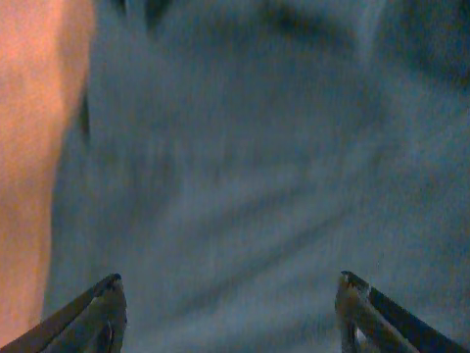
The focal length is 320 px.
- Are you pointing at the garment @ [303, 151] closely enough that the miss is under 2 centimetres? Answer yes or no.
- No.
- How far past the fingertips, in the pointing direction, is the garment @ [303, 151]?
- 0.075 metres.
